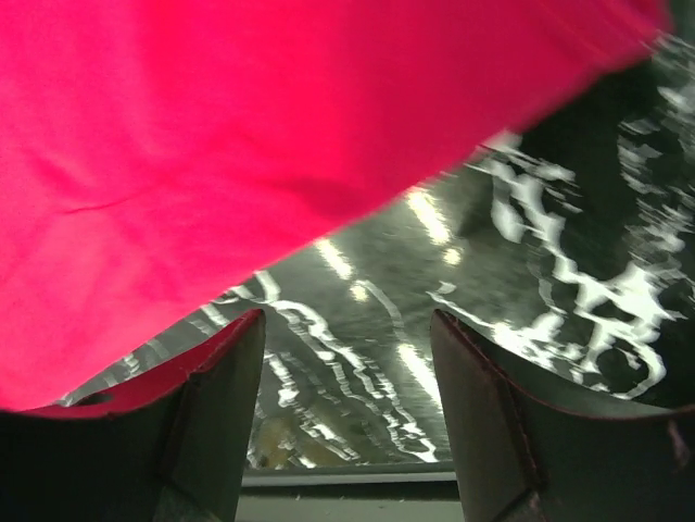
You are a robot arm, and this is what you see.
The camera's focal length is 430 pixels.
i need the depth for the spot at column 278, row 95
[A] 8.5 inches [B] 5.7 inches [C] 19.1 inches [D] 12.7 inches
B
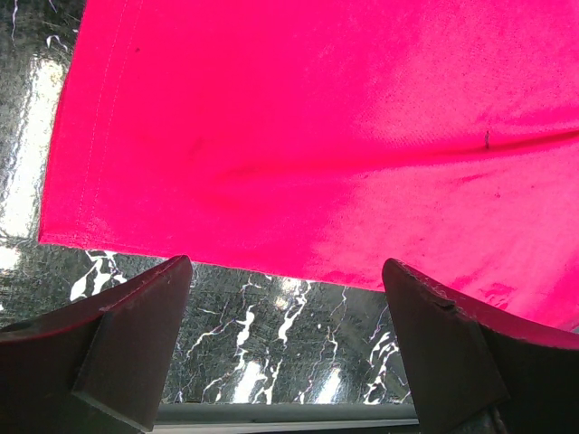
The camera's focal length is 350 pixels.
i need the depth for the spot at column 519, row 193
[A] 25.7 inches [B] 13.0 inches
B
